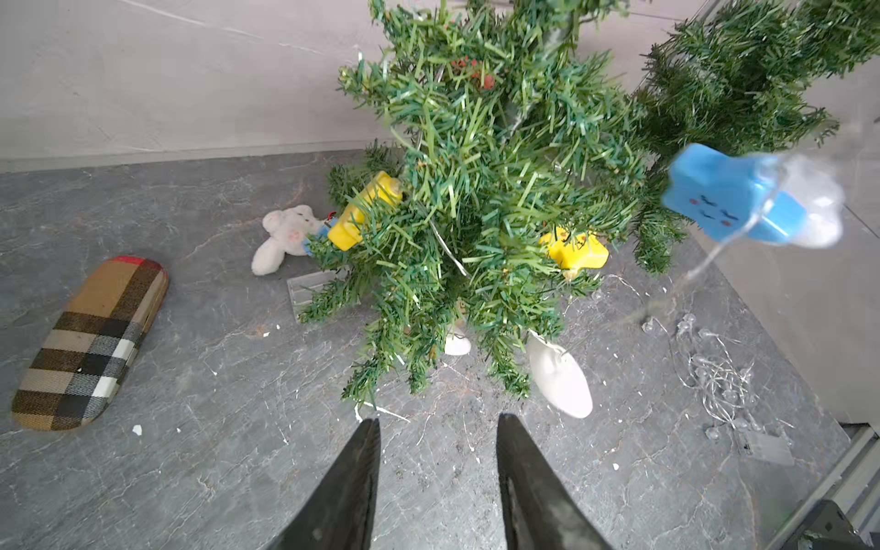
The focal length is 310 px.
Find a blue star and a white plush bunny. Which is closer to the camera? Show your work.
Blue star: pixel (729, 200), depth: about 14.9 cm
White plush bunny: pixel (286, 233), depth: about 38.6 cm
Comparison: 14.9 < 38.6
Closer to the camera: blue star
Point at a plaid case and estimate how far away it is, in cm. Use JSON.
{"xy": [90, 343], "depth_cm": 28.8}
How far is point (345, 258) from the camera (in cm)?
21.5
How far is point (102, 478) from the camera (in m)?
0.276
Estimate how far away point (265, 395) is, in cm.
33.5
